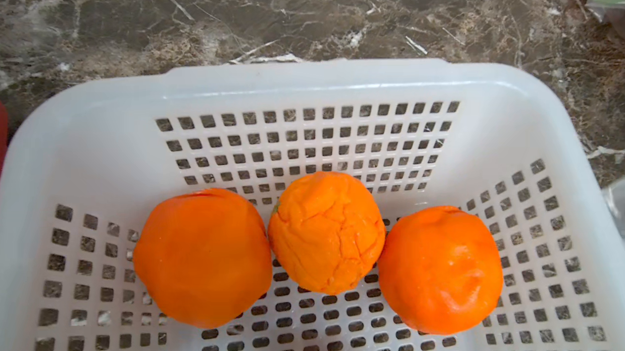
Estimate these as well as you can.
The width of the round orange located at <440, 261> is 6.8 centimetres.
The estimated depth of the round orange located at <440, 261> from the camera is 17.7 centimetres.
